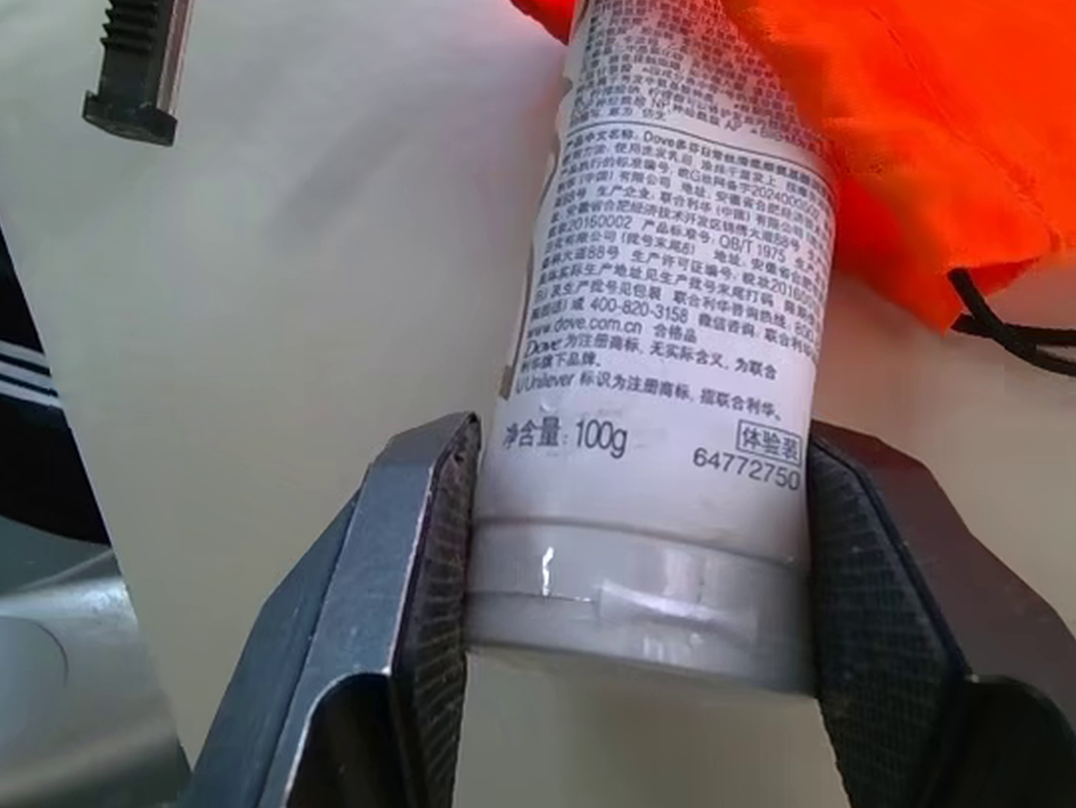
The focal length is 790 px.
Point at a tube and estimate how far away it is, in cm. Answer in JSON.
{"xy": [641, 506], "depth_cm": 7.5}
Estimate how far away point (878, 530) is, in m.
0.067
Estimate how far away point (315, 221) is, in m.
0.159
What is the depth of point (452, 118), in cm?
16.3
